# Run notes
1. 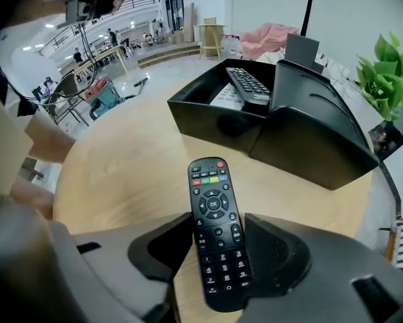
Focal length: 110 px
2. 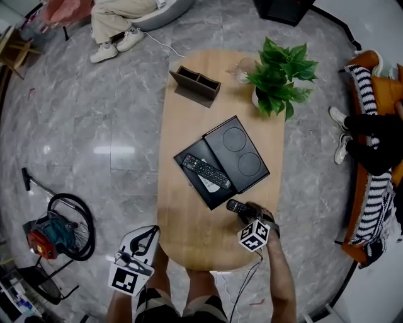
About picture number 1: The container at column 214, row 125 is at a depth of 0.127 metres.
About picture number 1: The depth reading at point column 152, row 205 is 0.123 metres.
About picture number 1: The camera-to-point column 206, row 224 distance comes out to 0.100 metres.
